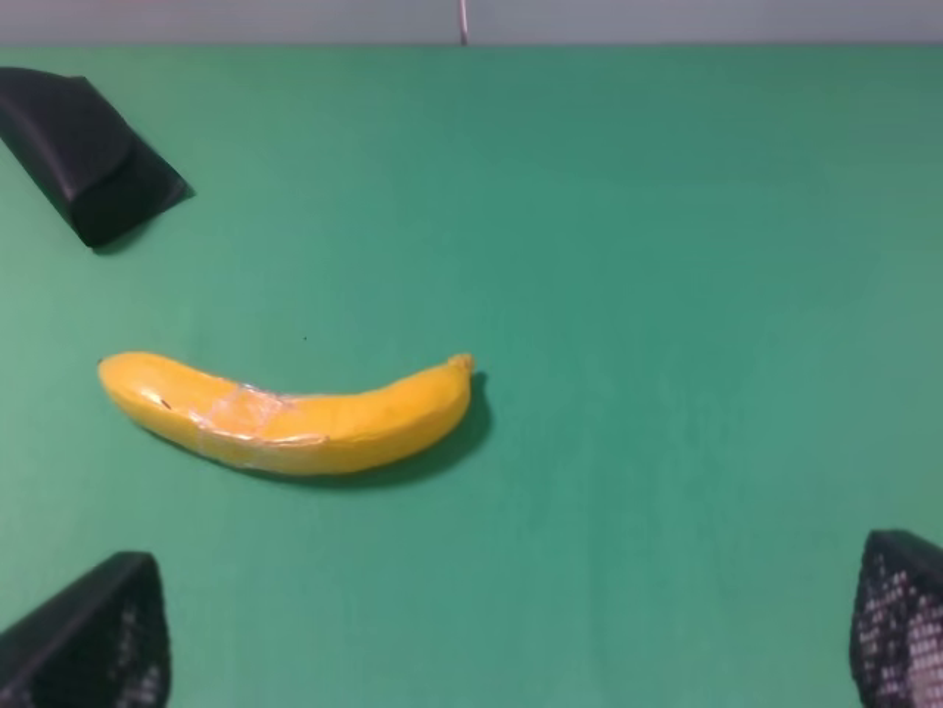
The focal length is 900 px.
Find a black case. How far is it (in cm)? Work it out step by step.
Location: (87, 152)
Edge pixels: (34, 181), (117, 112)
Span in the image = √((117 − 34)² + (181 − 112)²) = 108 px
Real span ≈ 6.4 cm
Depth = focal length × real span ÷ span in the image = 900 × 6.4 ÷ 108 = 53.3 cm
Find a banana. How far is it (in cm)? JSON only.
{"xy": [288, 418], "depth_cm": 40.4}
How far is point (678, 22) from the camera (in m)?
0.628
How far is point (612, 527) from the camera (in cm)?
39.5
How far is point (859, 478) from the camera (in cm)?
40.6
